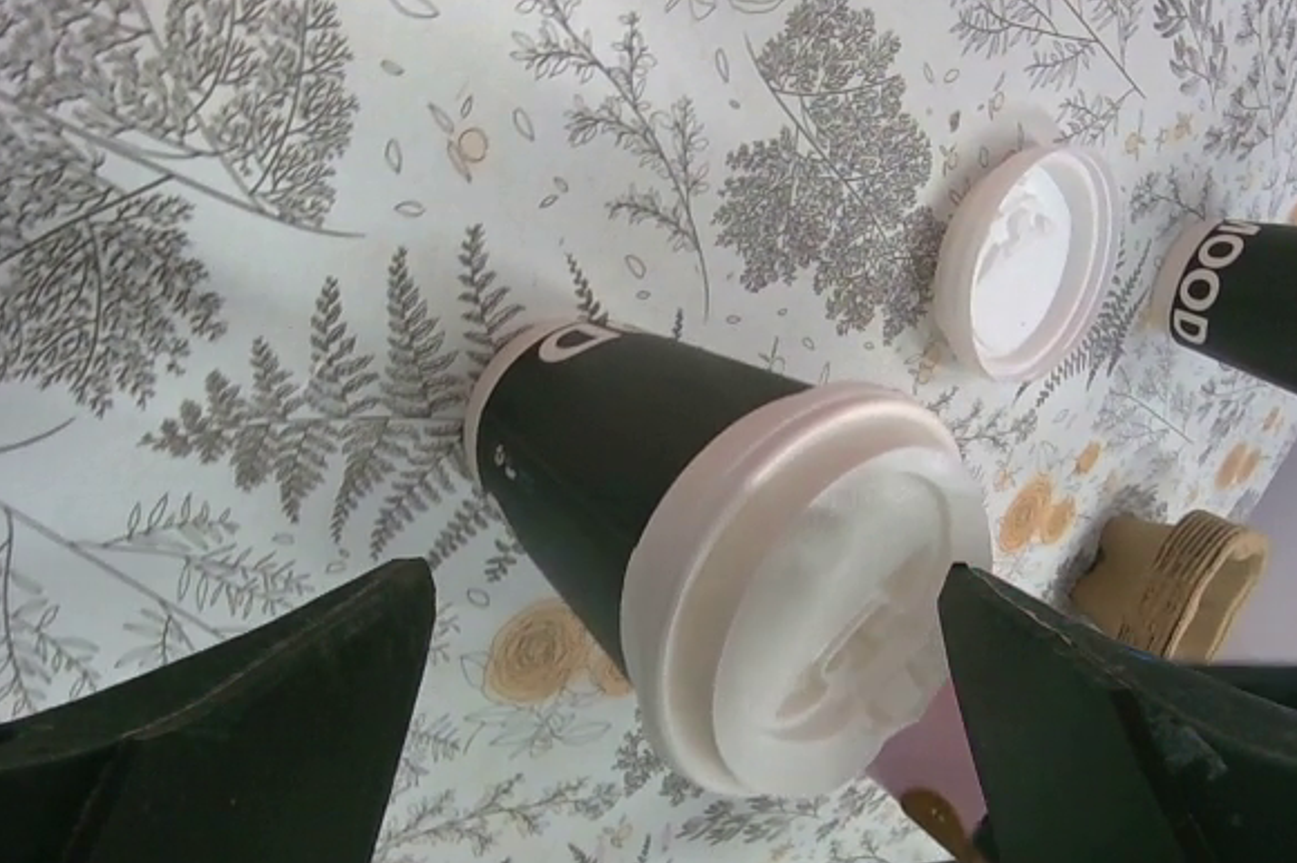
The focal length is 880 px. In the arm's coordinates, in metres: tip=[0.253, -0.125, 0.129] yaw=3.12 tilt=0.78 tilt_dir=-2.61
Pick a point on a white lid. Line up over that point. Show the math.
White lid: at (1034, 235)
Where the gripper would land: (687, 585)
Error right in the picture ≈ 0.248 m
Error up in the picture ≈ 0.006 m
Picture right, in the arm's axes = (cos(yaw), sin(yaw)) = (cos(3.12), sin(3.12)) = (-1.000, 0.022)
Picture up, in the arm's axes = (-sin(yaw), cos(yaw)) = (-0.022, -1.000)
Move = error right · picture right + error up · picture up = 0.248 · (-1.000, 0.022) + 0.006 · (-0.022, -1.000) = (-0.248, -0.001) m
New position = tip + move = (0.253, -0.125) + (-0.248, -0.001) = (0.005, -0.126) m
Length of the move = √((-0.248)² + (-0.001)²) = 0.248 m
Already lined up (within 0.02 m)? 0.248 ≥ 0.02, so no
